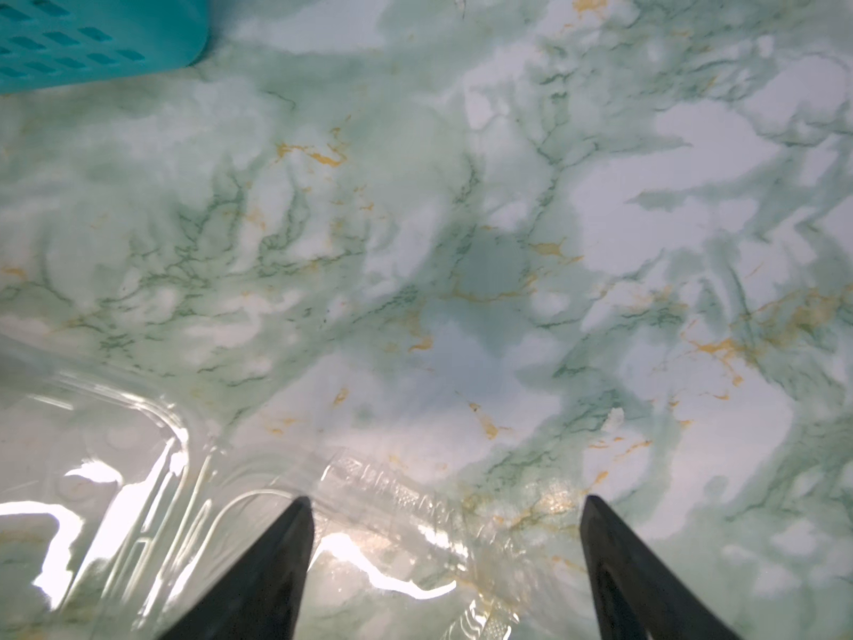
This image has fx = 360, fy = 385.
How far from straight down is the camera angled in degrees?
about 1°
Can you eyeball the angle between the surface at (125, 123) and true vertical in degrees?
about 90°
